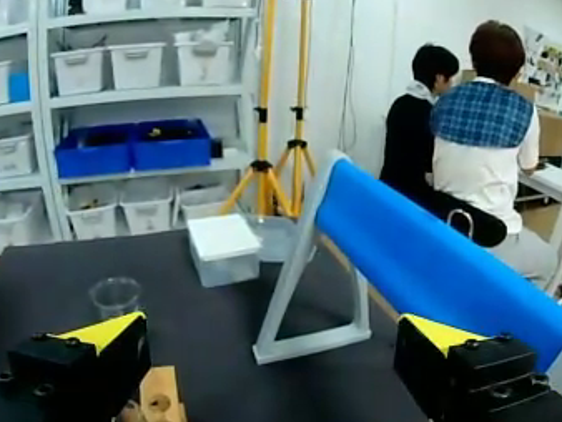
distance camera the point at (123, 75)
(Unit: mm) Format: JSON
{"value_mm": 1557}
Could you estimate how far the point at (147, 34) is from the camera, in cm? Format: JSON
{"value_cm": 183.6}
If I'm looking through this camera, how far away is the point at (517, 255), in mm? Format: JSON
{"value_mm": 1021}
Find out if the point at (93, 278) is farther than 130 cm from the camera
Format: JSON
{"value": false}
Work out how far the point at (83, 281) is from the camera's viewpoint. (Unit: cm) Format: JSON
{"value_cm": 54.7}
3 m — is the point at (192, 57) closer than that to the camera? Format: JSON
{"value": true}
